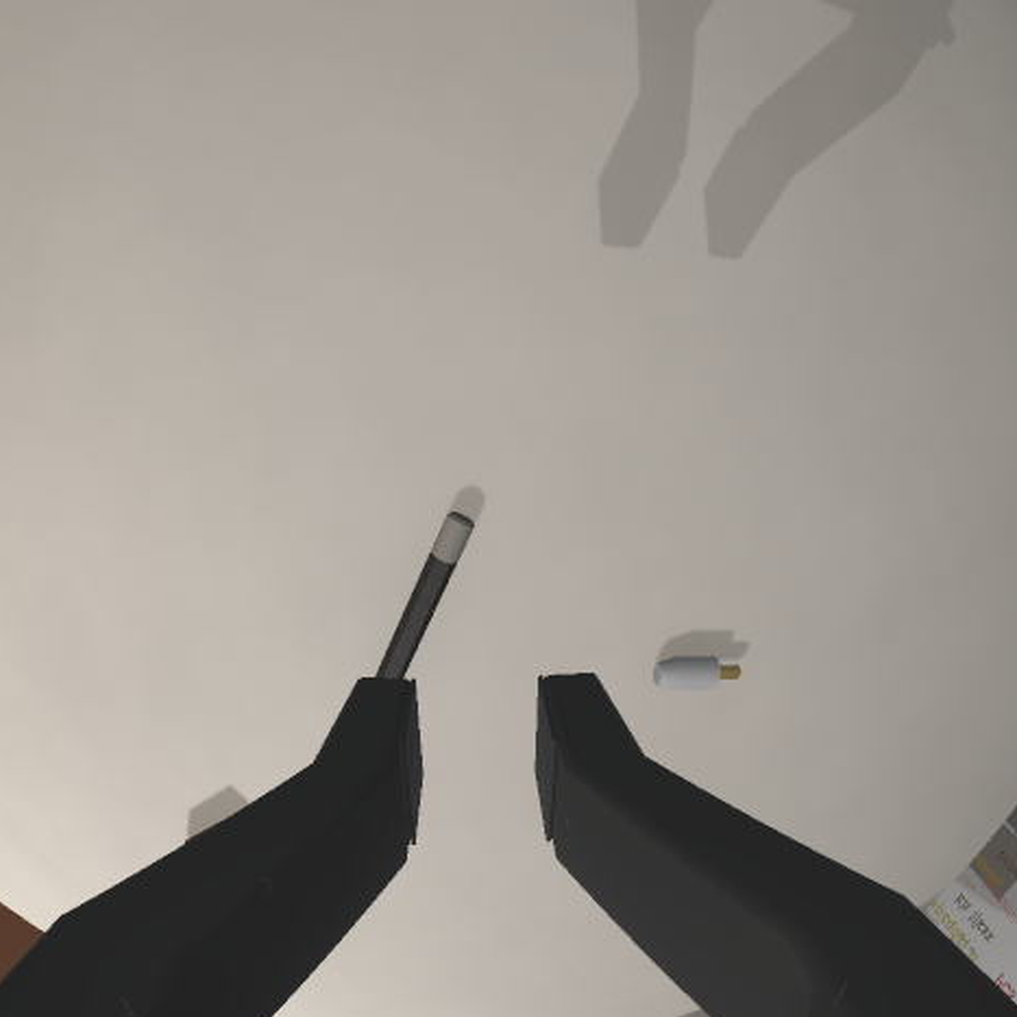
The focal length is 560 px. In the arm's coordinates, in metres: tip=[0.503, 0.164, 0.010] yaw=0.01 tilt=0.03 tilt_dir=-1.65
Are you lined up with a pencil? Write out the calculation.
Pencil: pixel (425, 595)
Where the gripper would land: (474, 554)
Offset right in the picture ≈ -0.016 m
Offset up in the picture ≈ -0.011 m
Picture right, in the arm's axes = (cos(yaw), sin(yaw)) = (cos(0.01), sin(0.01)) = (1.000, 0.010)
Picture up, in the arm's axes = (-sin(yaw), cos(yaw)) = (-0.010, 1.000)
Move = offset right * picture right + offset up * picture up = -0.016 * (1.000, 0.010) + (-0.011) * (-0.010, 1.000) = (-0.016, -0.011) m
New position = tip + move = (0.503, 0.164) + (-0.016, -0.011) = (0.487, 0.153) m
Distance to move = sqrt((-0.016)^2 + (-0.011)^2) = 0.019 m
Lined up (within 0.02 m)? 0.019 < 0.02, so yes
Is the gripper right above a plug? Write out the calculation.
Plug: pixel (693, 674)
Where the gripper would land: (474, 554)
Offset right in the picture ≈ 0.075 m
Offset up in the picture ≈ -0.043 m
Picture right, in the arm's axes = (cos(yaw), sin(yaw)) = (cos(0.01), sin(0.01)) = (1.000, 0.010)
Picture up, in the arm's axes = (-sin(yaw), cos(yaw)) = (-0.010, 1.000)
Move = offset right * picture right + offset up * picture up = 0.075 * (1.000, 0.010) + (-0.043) * (-0.010, 1.000) = (0.075, -0.042) m
New position = tip + move = (0.503, 0.164) + (0.075, -0.042) = (0.578, 0.122) m
Distance to move = sqrt(0.075^2 + (-0.042)^2) = 0.086 m
Lined up (within 0.02 m)? 0.086 >= 0.02, so no
